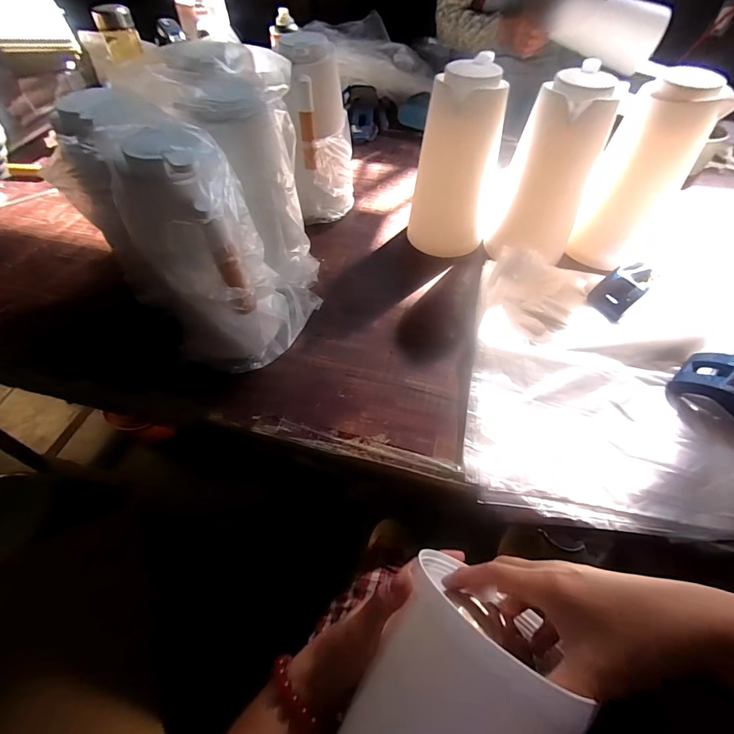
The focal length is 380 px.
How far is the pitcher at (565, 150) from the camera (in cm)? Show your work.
Edge pixels: (595, 59), (521, 249)
Actual size ≈ 28.8 cm
Apparent size = √((595 - 521)² + (249 - 59)²) = 204 px
Distance from the camera = focal length × actual size / apparent size = 380 × 28.8 / 204 = 53.6 cm
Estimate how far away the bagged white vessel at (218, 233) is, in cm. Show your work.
Edge pixels: (115, 128), (271, 363)
Actual size ≈ 32.8 cm
Apparent size = √((271 - 115)² + (363 - 128)²) = 282 px
Distance from the camera = focal length × actual size / apparent size = 380 × 32.8 / 282 = 44.2 cm
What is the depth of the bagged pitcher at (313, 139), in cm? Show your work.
Edge pixels: (303, 30), (331, 221)
Actual size ≈ 31.7 cm
Apparent size = √((331 - 303)² + (221 - 30)²) = 193 px
Distance from the camera = focal length × actual size / apparent size = 380 × 31.7 / 193 = 62.4 cm
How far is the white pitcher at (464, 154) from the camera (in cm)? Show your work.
Edge pixels: (479, 52), (443, 258)
Actual size ≈ 31.8 cm
Apparent size = √((479 - 443)² + (258 - 52)²) = 209 px
Distance from the camera = focal length × actual size / apparent size = 380 × 31.8 / 209 = 57.8 cm
